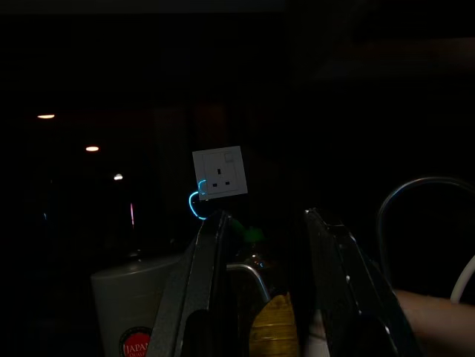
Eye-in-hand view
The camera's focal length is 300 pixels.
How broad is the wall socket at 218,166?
82 mm

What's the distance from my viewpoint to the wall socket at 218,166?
517 mm

